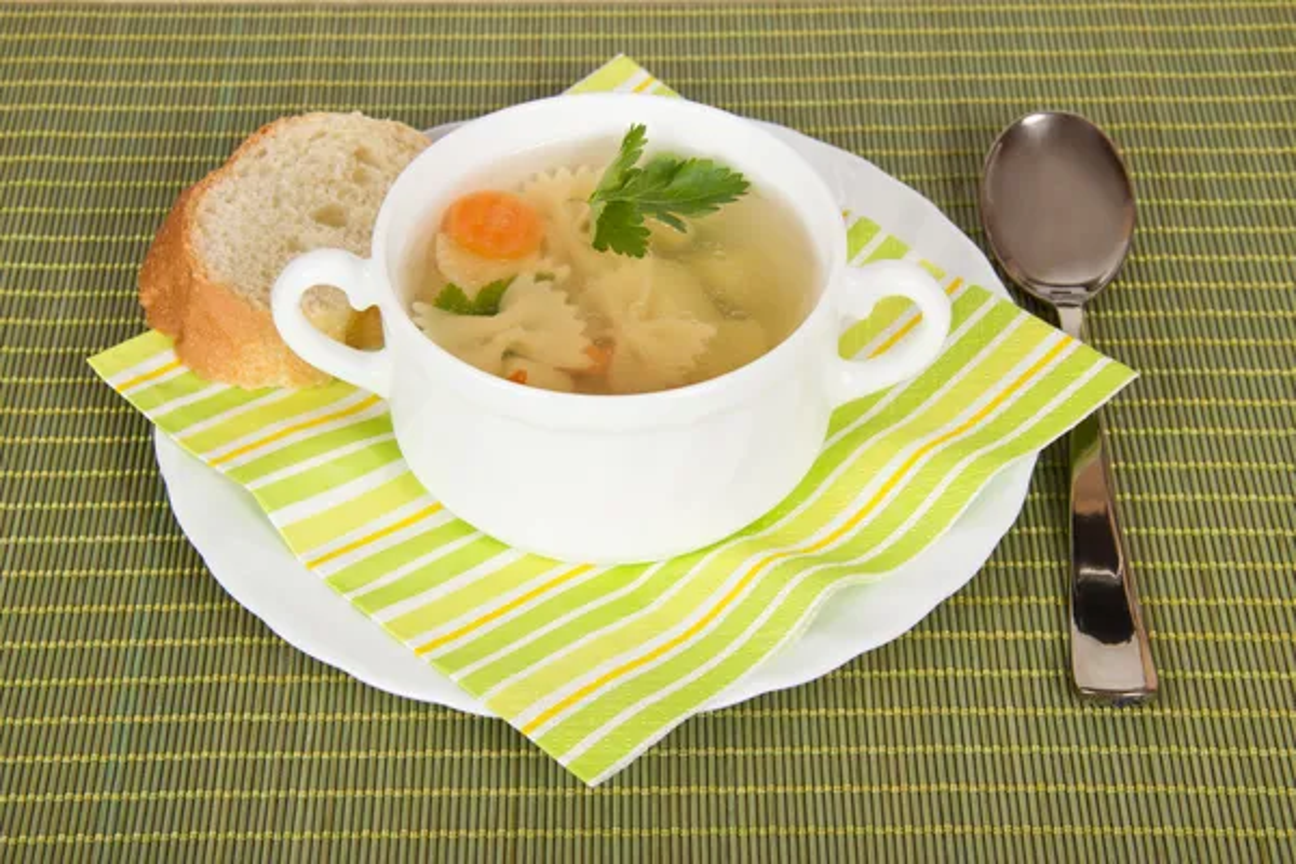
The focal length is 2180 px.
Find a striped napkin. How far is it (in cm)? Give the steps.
Position in the image: (662, 612)
Edge pixels: (299, 551), (1128, 379)
Size in the image = sqrt((1128 - 299)**2 + (551 - 379)**2) = 847 px
Physical size ~ 22.5 cm
Depth = focal length * physical size / size in the image = 2180 * 22.5 / 847 = 57.9 cm
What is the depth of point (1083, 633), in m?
0.587
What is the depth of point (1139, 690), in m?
0.571
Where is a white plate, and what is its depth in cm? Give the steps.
Position in the image: (798, 662)
Edge pixels: (240, 603), (1031, 461)
Size in the image = sqrt((1031 - 240)**2 + (603 - 461)**2) = 804 px
Physical size ~ 20.9 cm
Depth = focal length * physical size / size in the image = 2180 * 20.9 / 804 = 56.7 cm
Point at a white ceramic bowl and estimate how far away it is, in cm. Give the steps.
Position in the image: (612, 439)
Edge pixels: (288, 342), (923, 368)
Size in the image = sqrt((923 - 288)**2 + (368 - 342)**2) = 636 px
Physical size ~ 16.4 cm
Depth = focal length * physical size / size in the image = 2180 * 16.4 / 636 = 56.2 cm
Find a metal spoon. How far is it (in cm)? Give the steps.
Position in the image: (1068, 268)
Edge pixels: (1046, 113), (1119, 700)
Size in the image = sqrt((1119 - 1046)**2 + (700 - 113)**2) = 592 px
Physical size ~ 18.2 cm
Depth = focal length * physical size / size in the image = 2180 * 18.2 / 592 = 67.0 cm
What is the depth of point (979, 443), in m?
0.600
